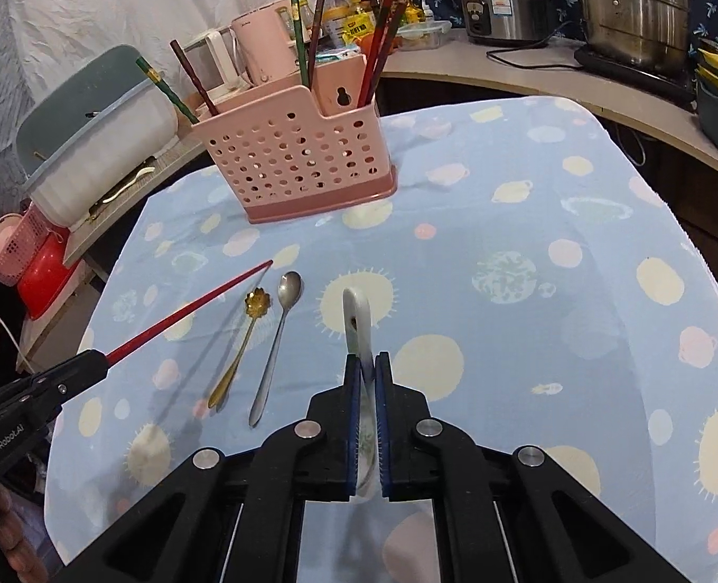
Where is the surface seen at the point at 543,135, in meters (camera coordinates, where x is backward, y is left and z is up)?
(-0.316, -0.220, 0.187)

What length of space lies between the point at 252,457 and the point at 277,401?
16.5cm

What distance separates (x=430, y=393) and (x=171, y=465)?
221mm

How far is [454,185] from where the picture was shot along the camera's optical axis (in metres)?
0.318

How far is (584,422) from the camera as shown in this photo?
0.152 meters

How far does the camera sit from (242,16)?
0.594 m

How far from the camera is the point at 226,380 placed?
0.819 ft

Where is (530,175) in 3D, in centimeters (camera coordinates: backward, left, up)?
(-28.8, -17.5, 11.9)

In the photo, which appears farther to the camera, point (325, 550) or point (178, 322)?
point (178, 322)

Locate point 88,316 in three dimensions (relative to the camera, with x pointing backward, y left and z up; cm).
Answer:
(-55.8, 62.0, -6.2)

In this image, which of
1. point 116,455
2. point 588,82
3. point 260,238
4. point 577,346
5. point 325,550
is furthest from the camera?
point 588,82

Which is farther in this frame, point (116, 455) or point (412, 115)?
point (412, 115)

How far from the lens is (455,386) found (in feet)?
0.658

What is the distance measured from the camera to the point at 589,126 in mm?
298

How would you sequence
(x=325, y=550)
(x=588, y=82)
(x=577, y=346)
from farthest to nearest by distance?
(x=588, y=82)
(x=577, y=346)
(x=325, y=550)

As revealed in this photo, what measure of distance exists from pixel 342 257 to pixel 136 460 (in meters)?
0.284

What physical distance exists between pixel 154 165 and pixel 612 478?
0.832 m

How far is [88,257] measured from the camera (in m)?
0.511

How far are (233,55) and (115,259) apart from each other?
57.2 centimetres

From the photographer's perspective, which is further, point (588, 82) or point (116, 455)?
point (588, 82)

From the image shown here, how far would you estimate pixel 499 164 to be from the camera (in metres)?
0.313

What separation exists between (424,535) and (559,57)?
3.021 ft

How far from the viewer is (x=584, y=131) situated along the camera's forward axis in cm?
29.6
